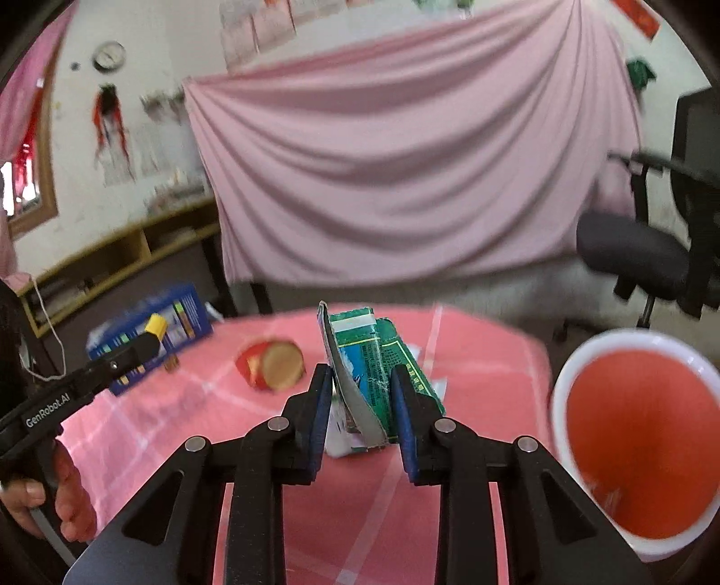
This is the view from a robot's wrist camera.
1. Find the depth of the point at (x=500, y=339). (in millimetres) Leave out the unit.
267
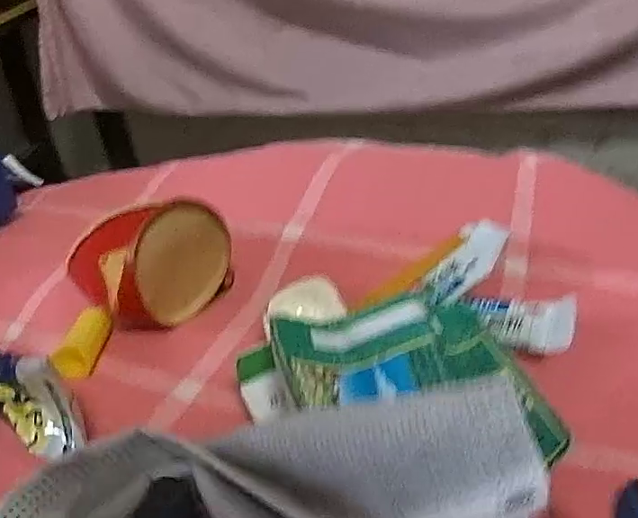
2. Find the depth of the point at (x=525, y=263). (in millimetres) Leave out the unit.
222
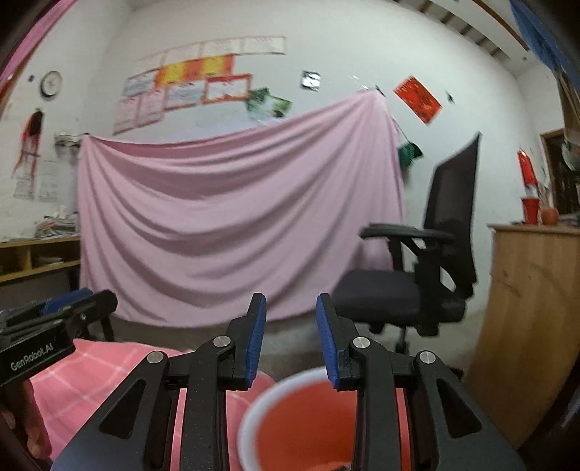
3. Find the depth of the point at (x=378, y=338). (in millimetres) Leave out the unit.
1128
